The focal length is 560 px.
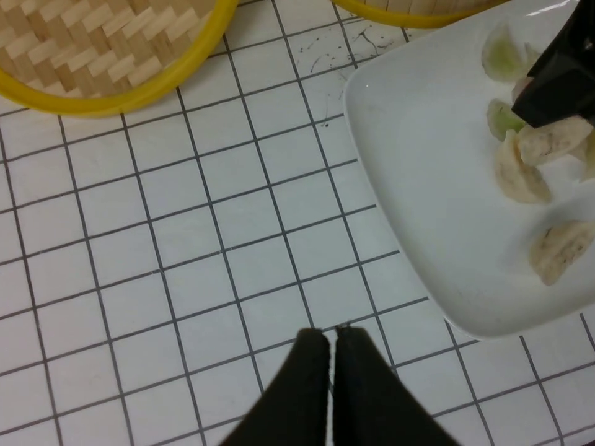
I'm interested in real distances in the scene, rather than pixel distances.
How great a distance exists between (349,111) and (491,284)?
6.44 inches

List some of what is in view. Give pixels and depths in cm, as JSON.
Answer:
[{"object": "plate", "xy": [429, 185], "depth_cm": 42.0}]

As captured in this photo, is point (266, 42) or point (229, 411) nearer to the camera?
point (229, 411)

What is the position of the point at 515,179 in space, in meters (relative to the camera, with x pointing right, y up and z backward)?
(0.157, 0.032, -0.399)

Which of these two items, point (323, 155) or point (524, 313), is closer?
point (524, 313)

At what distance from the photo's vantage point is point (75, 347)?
1.330 ft

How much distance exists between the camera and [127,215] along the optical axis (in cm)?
42.8

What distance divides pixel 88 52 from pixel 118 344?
0.751 feet

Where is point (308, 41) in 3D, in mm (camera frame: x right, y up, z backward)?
(9, 148, -459)

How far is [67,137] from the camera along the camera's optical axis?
0.445 metres

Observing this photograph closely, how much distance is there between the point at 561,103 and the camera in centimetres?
30.3

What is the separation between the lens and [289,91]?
44.9 centimetres

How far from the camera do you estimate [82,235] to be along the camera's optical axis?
1.397 ft

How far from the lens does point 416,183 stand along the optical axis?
42.1 centimetres

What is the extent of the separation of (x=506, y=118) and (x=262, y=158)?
188 millimetres

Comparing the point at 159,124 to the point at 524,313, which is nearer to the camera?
the point at 524,313

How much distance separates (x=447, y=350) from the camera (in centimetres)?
39.5

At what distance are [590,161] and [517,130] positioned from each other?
0.200ft
